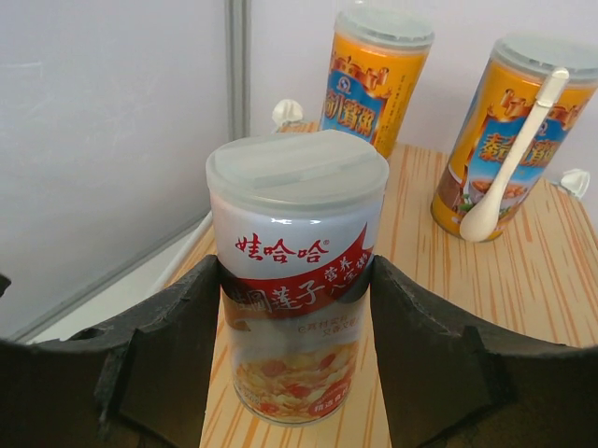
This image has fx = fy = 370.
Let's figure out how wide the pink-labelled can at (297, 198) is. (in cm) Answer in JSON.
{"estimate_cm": 5.4}
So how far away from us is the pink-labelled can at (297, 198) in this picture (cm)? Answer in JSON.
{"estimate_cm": 10.8}
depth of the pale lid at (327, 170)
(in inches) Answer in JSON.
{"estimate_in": 4.8}
